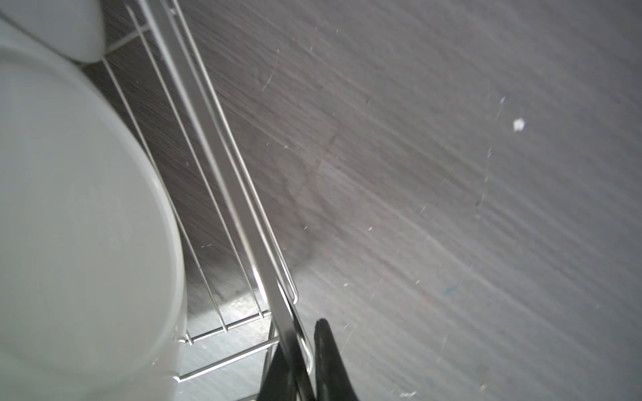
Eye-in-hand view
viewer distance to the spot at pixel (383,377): 7.4 inches
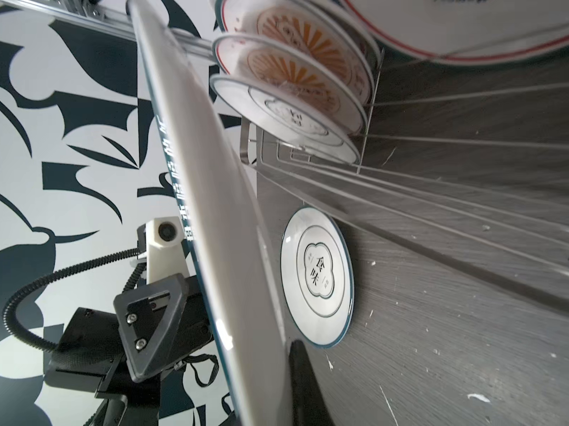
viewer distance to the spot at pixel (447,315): 8.3 inches
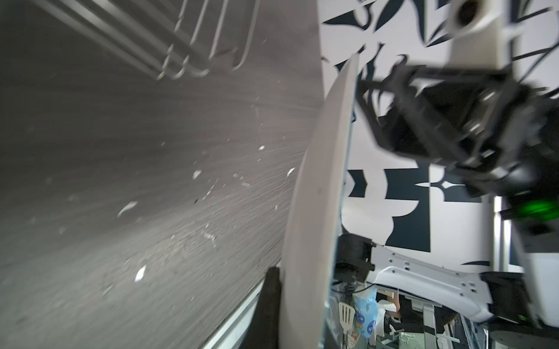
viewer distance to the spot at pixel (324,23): 26.3 inches
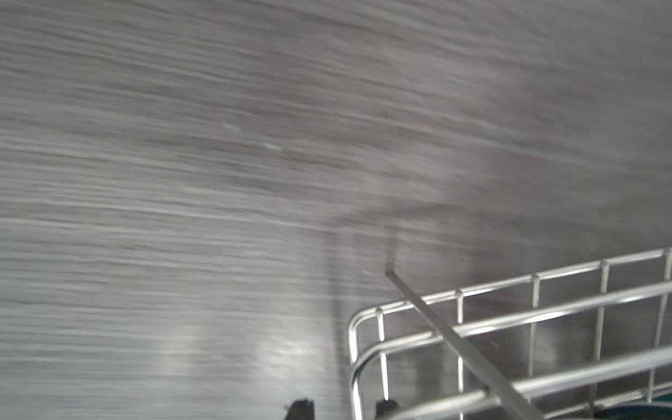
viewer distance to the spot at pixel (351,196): 5.5 inches
